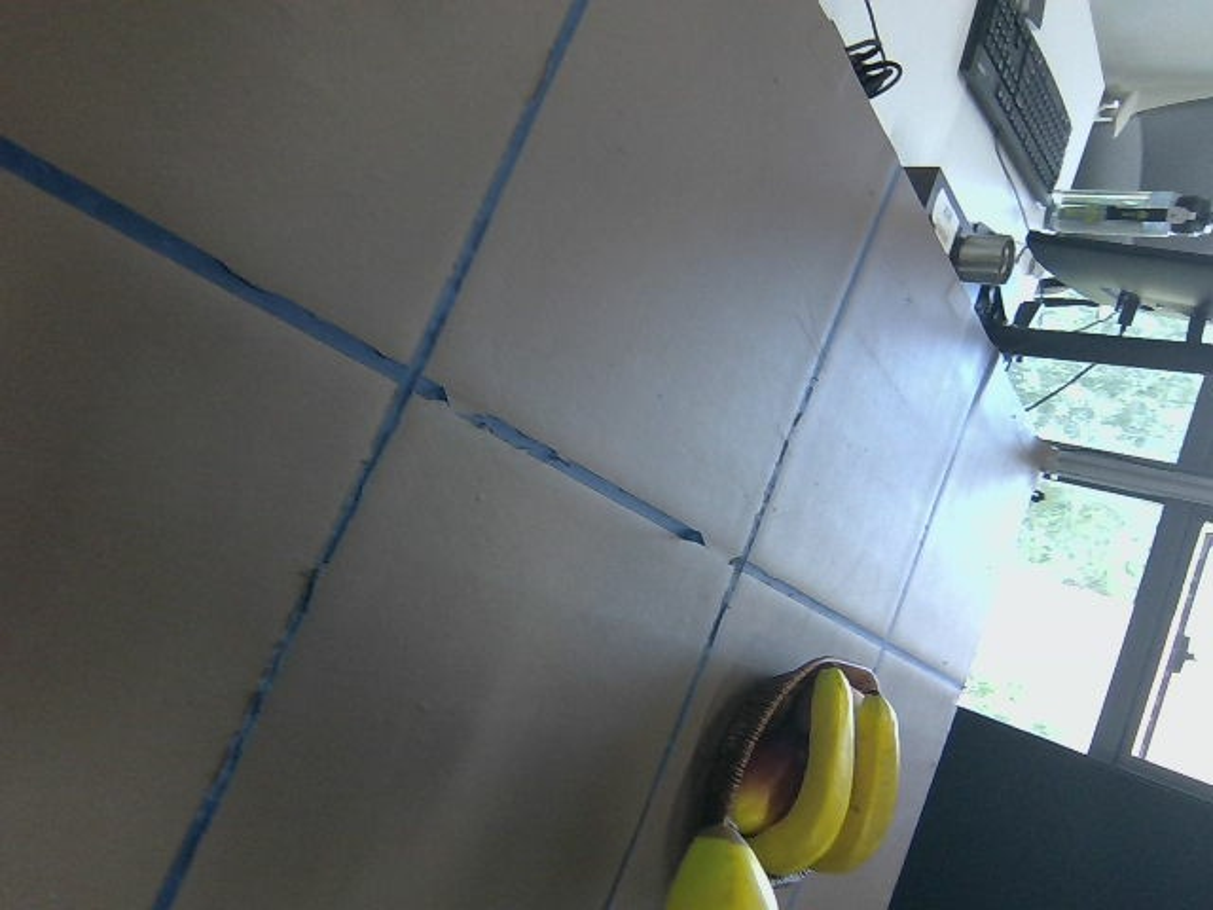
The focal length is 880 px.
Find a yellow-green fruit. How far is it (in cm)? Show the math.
Position in the image: (878, 749)
Opposite edges: (845, 870), (891, 708)
Size in the image = sqrt((891 - 845)**2 + (870 - 708)**2) = 168 px
Physical size ~ 15.1 cm
Distance from the camera = focal length * physical size / size in the image = 880 * 15.1 / 168 = 79.1 cm
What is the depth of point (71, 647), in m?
0.35
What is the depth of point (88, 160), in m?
0.32
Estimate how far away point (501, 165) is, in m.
0.47
